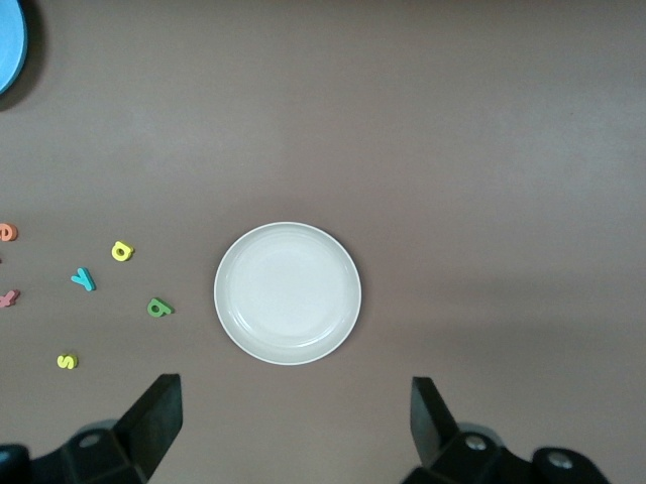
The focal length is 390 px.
Find the distance between the surface at (x=235, y=380) and the camera. [metres] Maybe 0.570 meters.
Judging from the image, how far is the surface at (x=52, y=237) from the surface at (x=298, y=382)? [metres] 0.409 meters
How far is the surface at (x=285, y=391) from the surface at (x=38, y=311)? [metres] It's about 0.381 meters.
Camera-to-surface at (x=285, y=391) range? [metres] 0.569 meters, roughly.
How far is the surface at (x=52, y=237) from where the picture was taken? [metres] Looks like 0.553 meters.
Estimate the real-world distance between the surface at (x=371, y=203) and the surface at (x=138, y=39). [metres] Approximately 0.379 meters.
